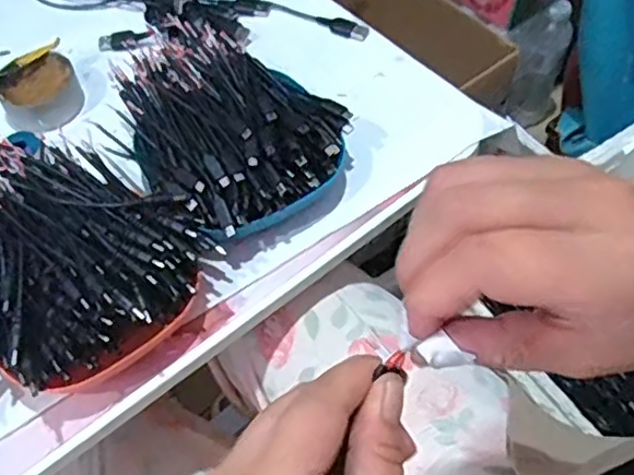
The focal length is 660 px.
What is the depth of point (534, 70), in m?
1.056
